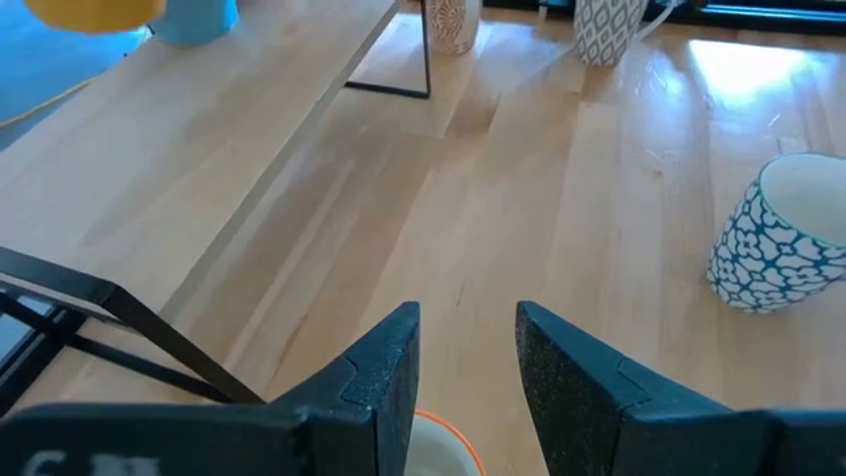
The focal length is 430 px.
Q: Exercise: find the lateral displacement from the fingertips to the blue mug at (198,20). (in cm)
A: Left 19.8 centimeters.
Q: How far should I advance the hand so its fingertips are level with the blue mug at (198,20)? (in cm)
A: ~29.2 centimeters.
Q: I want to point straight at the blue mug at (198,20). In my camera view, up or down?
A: Up.
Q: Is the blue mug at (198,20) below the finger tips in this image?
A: No.
